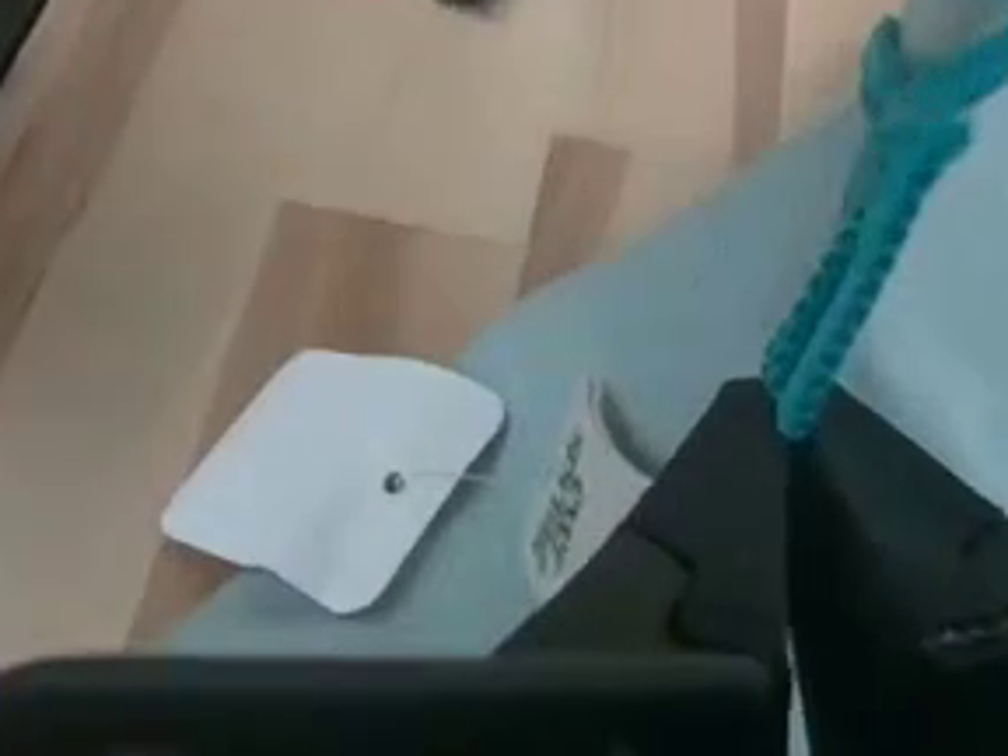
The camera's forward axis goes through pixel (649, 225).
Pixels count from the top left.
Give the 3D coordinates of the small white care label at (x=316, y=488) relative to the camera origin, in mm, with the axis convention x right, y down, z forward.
(-51, 40, 173)

